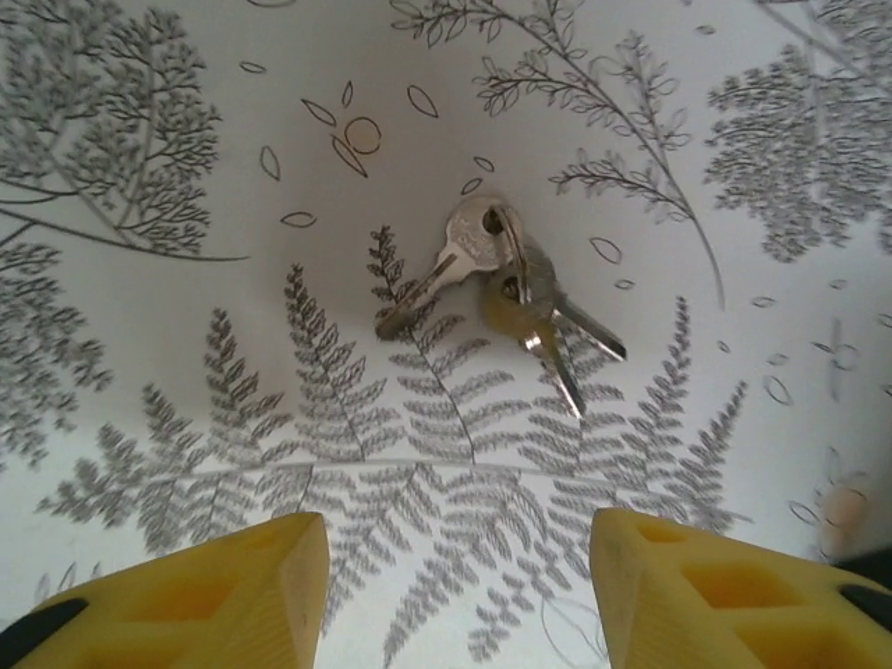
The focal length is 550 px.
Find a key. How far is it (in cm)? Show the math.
Pixel: (506, 317)
Edges: (489, 281), (584, 410)
Size in pixels = √((584 − 489)² + (410 − 281)²) = 160 px
Actual size ≈ 3.8 cm
Depth = focal length × actual size / size in pixels = 550 × 3.8 / 160 = 13.1 cm
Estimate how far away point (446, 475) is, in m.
0.125
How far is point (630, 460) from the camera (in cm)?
13.2
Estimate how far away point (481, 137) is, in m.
0.116
